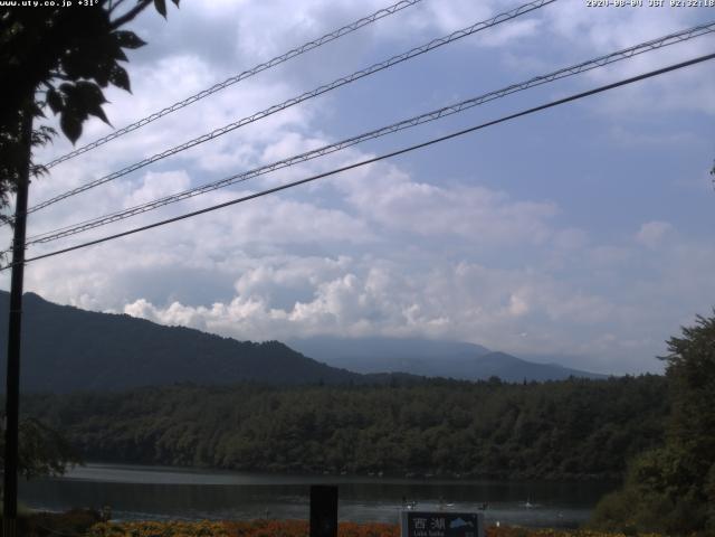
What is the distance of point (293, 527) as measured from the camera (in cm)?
1714

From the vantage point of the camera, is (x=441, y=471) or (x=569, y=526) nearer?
(x=569, y=526)

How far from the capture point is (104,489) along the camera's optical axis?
163 feet

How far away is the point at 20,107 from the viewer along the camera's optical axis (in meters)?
5.31

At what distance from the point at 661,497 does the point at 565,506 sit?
20.5 metres

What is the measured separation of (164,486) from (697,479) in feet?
113

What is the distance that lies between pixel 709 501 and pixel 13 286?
20.7 m

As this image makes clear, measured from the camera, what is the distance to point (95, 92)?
5.04 meters

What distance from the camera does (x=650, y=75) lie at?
930cm

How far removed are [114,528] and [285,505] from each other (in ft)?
77.8

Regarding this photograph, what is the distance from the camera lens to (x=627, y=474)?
125 feet

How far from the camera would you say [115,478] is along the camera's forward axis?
62.6 m

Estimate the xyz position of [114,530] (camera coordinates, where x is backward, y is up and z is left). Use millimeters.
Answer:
(-16297, -4532, 4203)

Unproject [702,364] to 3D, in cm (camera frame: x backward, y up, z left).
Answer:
(-3072, -311, -1124)

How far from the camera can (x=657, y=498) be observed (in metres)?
30.3

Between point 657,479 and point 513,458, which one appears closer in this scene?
point 657,479

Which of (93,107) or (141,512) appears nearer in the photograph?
(93,107)

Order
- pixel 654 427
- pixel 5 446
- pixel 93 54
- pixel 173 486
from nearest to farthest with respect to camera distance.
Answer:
pixel 93 54, pixel 5 446, pixel 173 486, pixel 654 427

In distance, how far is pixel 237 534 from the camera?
53.3ft

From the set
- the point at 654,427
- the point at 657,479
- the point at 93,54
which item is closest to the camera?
the point at 93,54

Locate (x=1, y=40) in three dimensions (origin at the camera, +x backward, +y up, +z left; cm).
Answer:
(-554, 134, 209)

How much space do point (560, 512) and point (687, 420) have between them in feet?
44.4

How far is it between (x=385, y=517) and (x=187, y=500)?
13564 millimetres
